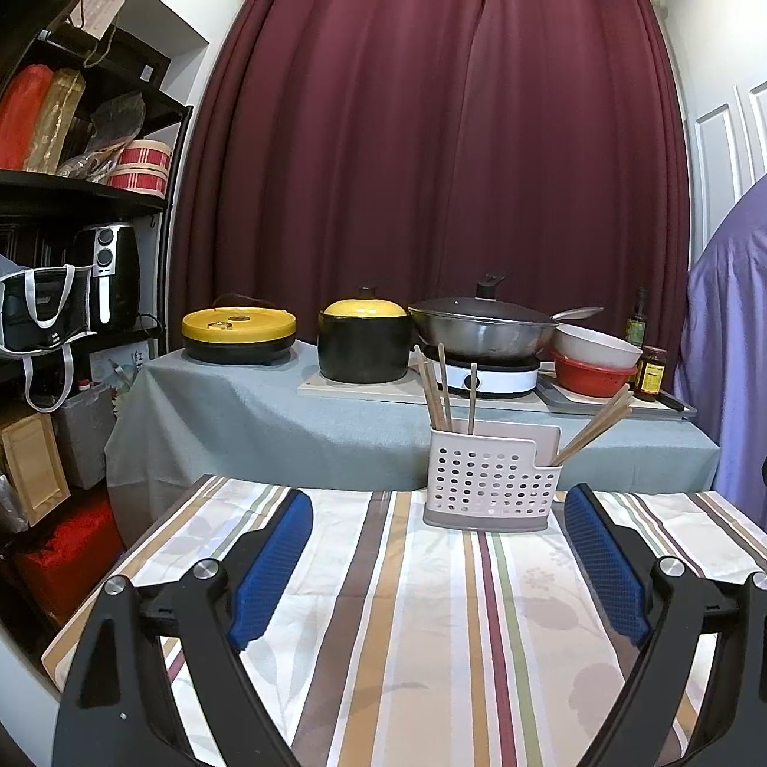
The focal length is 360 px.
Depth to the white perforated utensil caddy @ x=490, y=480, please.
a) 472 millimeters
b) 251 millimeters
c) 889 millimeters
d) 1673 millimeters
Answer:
a
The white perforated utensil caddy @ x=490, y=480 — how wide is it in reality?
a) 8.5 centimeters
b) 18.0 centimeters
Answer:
b
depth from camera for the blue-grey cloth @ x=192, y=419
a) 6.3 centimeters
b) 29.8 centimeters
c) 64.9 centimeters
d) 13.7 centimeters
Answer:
c
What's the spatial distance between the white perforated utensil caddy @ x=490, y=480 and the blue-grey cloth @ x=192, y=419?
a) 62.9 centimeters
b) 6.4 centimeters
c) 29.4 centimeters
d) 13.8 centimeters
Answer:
a
